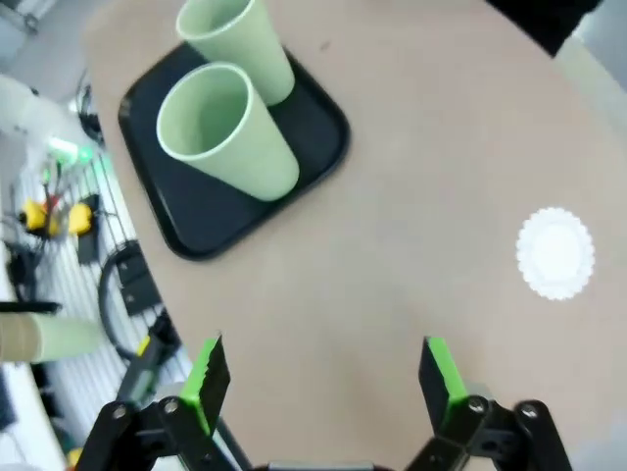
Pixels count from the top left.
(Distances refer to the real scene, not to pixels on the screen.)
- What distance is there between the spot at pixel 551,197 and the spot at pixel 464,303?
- 15.4cm
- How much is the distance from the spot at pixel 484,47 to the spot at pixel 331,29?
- 20.6cm
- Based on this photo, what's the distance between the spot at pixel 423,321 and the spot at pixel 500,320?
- 8.1cm
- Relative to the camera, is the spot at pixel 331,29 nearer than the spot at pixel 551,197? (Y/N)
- N
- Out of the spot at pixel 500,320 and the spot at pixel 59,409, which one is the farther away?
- the spot at pixel 59,409
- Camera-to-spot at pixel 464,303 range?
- 33.7cm
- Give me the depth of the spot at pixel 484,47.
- 36.8cm
